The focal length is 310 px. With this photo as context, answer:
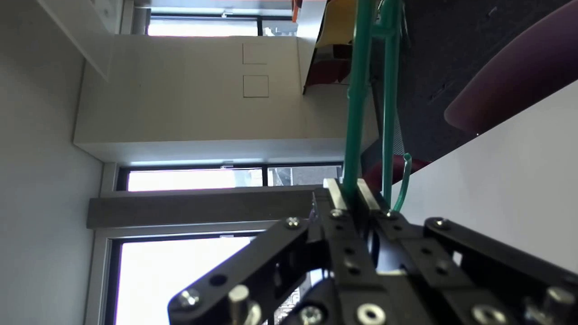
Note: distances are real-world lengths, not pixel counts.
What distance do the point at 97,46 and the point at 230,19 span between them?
1956mm

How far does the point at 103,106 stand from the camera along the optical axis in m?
2.834

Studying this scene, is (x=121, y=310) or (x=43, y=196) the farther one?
(x=121, y=310)

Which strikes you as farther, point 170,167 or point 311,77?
point 170,167

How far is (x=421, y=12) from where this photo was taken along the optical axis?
2190mm

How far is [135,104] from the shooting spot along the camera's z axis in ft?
9.372

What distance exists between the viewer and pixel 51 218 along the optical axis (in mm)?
2442

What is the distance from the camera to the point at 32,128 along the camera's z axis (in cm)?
225.5

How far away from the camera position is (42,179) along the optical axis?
92.24 inches

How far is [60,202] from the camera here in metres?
2.561

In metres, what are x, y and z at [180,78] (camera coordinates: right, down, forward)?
(-0.995, -0.798, 2.958)

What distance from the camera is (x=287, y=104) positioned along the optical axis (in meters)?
3.007

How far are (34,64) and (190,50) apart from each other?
49.45 inches

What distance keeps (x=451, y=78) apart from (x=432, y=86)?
7.82 inches

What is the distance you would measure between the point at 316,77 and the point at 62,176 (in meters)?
2.296

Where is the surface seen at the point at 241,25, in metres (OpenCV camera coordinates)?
(-0.573, -1.836, 4.163)
